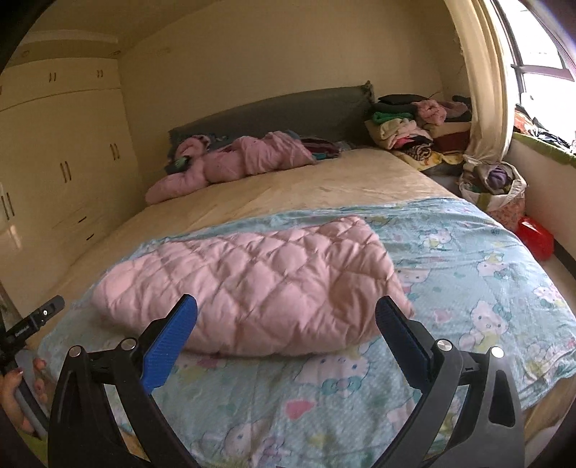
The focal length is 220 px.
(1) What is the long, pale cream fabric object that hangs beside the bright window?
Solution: It is a curtain.
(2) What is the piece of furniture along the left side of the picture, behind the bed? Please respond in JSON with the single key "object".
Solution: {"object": "wardrobe"}
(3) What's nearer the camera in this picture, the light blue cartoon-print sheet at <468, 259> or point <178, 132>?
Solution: the light blue cartoon-print sheet at <468, 259>
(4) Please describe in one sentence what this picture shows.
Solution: The picture shows a bedroom in which a gripper with two blue-padded fingers is positioned over a bed with a patterned sheet and a quilted item, with piles of fabric in the background.
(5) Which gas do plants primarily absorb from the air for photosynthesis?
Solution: Carbon dioxide
